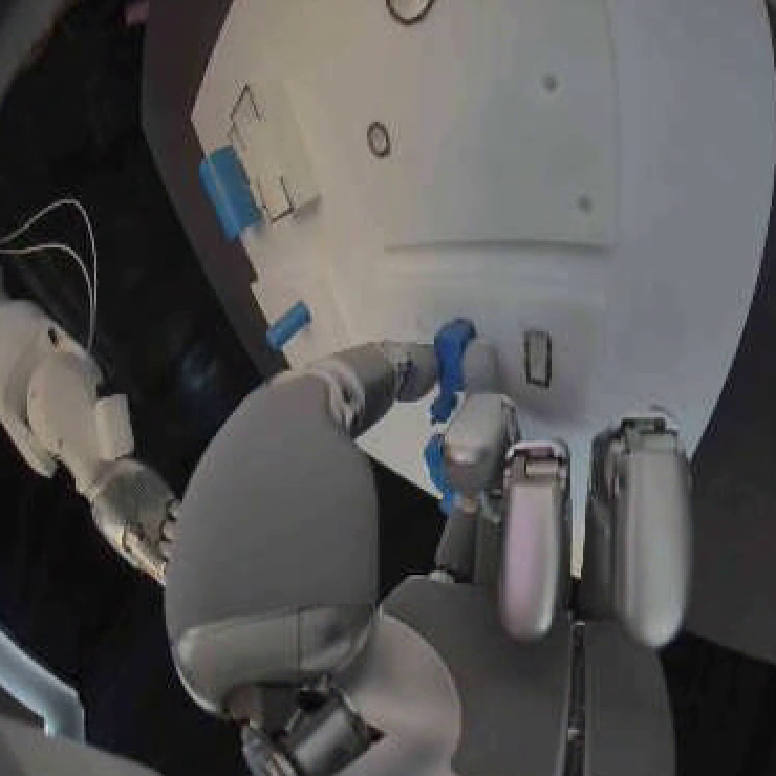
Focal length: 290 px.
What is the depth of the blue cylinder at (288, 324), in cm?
21.2
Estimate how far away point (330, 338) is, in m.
0.226
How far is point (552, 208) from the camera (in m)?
0.082
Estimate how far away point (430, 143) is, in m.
0.092
